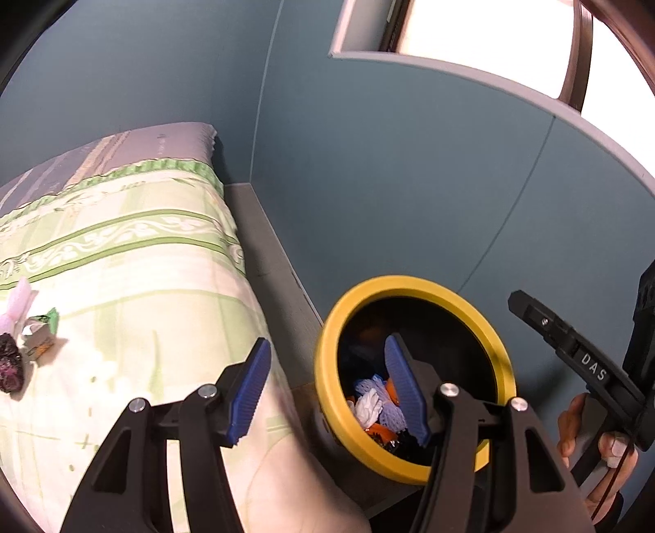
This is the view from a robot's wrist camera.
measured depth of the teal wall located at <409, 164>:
44.0 cm.
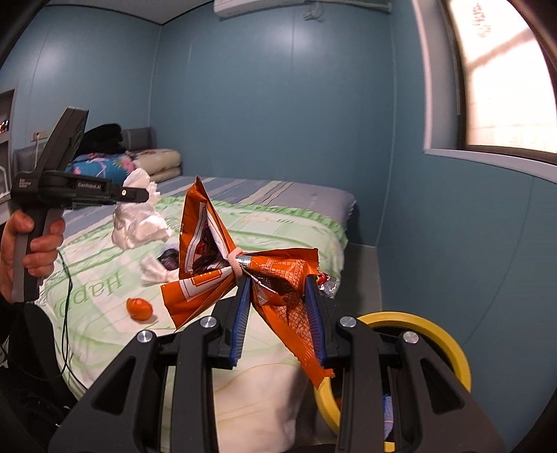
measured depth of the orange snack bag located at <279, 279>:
11.9 cm.
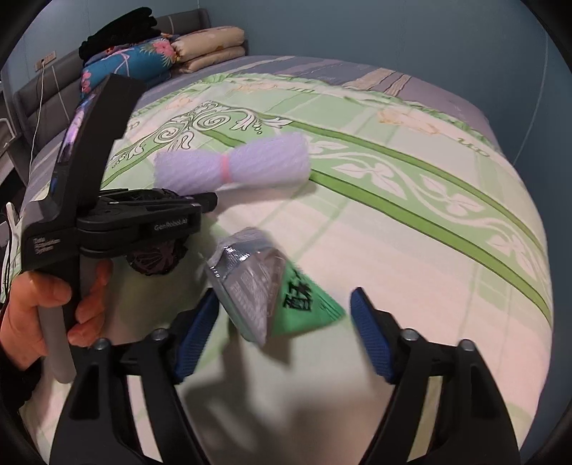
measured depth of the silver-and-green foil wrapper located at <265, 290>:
10.0 cm.
